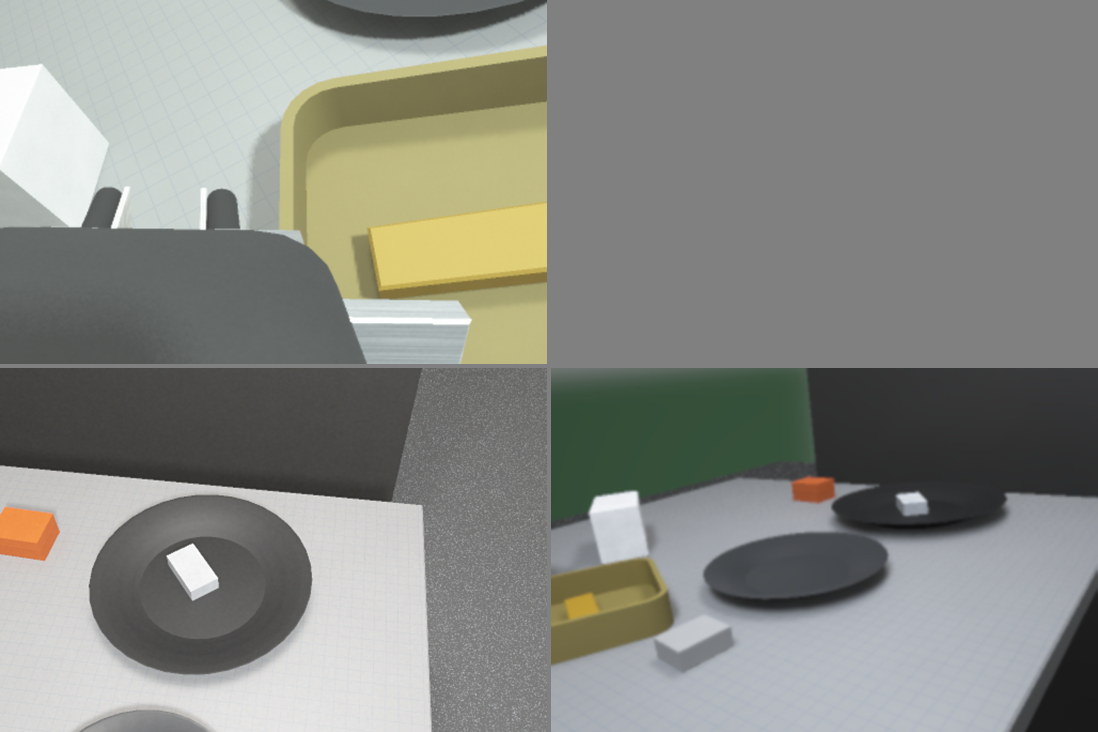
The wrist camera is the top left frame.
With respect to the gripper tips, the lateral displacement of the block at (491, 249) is 12 cm to the right.
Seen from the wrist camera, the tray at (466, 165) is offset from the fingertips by 13 cm to the right.
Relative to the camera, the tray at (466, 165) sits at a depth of 25 cm.
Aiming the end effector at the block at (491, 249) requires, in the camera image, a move down.
